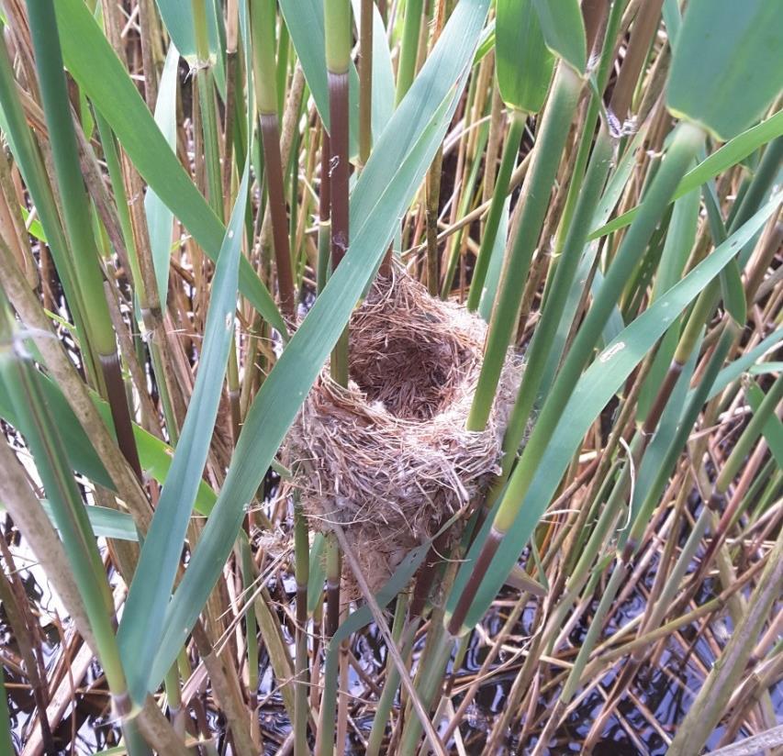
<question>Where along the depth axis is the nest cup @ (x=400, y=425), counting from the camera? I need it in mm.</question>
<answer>447 millimeters</answer>
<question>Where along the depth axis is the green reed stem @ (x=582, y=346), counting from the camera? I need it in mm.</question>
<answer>298 millimeters</answer>
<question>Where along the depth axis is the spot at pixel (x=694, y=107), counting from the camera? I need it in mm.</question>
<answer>256 millimeters</answer>
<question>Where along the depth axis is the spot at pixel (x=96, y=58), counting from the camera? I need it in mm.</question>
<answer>318 millimeters</answer>
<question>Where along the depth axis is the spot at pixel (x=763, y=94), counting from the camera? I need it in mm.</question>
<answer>253 millimeters</answer>
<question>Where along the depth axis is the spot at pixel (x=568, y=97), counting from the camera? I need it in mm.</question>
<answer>289 millimeters</answer>
